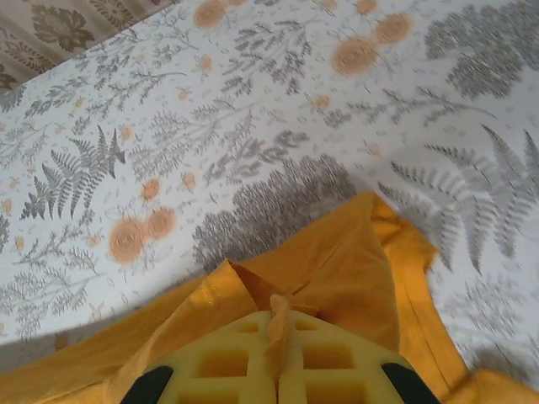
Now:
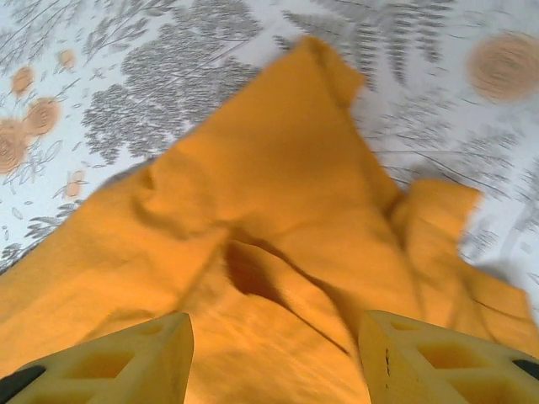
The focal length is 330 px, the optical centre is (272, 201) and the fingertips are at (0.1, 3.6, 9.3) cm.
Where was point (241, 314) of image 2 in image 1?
out of view
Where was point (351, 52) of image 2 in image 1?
[432, 231]
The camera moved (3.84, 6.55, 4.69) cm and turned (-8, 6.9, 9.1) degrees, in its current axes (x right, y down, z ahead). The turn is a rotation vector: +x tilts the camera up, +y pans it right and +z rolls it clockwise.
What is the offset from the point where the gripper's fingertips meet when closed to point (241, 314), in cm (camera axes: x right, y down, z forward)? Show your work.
Same point in image 1: out of view, so can't triangulate
Depth ≈ 18.1 cm
Right of the camera = (x − centre x) × depth ÷ focal length = (241 − 272) × 18.1 ÷ 330 = -1.7 cm
Down from the camera = (y − centre y) × depth ÷ focal length = (314 − 201) × 18.1 ÷ 330 = 6.2 cm
From the fingertips = (right, down, depth) − fingertips = (-1.7, 6.2, 18.1) − (0.1, 3.6, 9.3) = (-1.8, 2.6, 8.8) cm
Between the fingers? no
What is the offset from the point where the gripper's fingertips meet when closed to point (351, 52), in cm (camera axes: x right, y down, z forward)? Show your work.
Same point in image 1: (432, 231)
Lens distortion: small
With the camera's turn undone = (432, 231) rotated by (8, -6.9, -9.1) degrees = (385, 163)
Shift in y = 163 − 52 = 111 px
Pixels from centre = 163 − 201 = -38 px
Depth = (focal length × move down − pixels from centre × move ahead) ÷ shift = (330 × 6.55 − (-38) × 4.69) ÷ 111 = (2161.5 − (-178.22)) ÷ 111 = 2339.72 ÷ 111 = 21.1 cm
Right of the camera = (x − centre x) × depth ÷ focal length = (351 − 272) × 21.1 ÷ 330 = 5.1 cm
Down from the camera = (y − centre y) × depth ÷ focal length = (52 − 201) × 21.1 ÷ 330 = -9.5 cm
From the fingertips = (right, down, depth) − fingertips = (5.1, -9.5, 21.1) − (0.1, 3.6, 9.3) = (5.0, -13.1, 11.8) cm
Between the fingers? no
